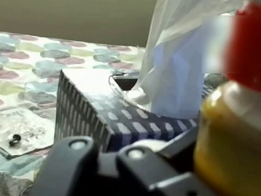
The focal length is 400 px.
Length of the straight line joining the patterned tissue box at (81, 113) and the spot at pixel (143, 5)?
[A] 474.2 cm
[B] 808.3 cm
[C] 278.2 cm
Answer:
[C] 278.2 cm
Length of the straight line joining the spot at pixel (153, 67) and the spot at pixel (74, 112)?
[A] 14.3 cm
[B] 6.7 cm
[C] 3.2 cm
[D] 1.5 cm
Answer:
[B] 6.7 cm
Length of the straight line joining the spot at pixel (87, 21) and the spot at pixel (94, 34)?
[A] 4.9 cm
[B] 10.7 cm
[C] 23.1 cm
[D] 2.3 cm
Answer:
[B] 10.7 cm
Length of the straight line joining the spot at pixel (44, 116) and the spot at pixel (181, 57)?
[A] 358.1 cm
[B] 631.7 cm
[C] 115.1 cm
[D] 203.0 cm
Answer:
[C] 115.1 cm
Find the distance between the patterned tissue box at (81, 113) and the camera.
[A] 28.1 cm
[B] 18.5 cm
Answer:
[A] 28.1 cm
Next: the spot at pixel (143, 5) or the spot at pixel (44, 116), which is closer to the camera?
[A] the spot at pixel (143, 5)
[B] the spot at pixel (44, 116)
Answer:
[B] the spot at pixel (44, 116)
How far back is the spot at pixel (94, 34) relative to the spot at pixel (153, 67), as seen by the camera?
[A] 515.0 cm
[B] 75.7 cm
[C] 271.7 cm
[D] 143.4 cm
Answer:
[C] 271.7 cm
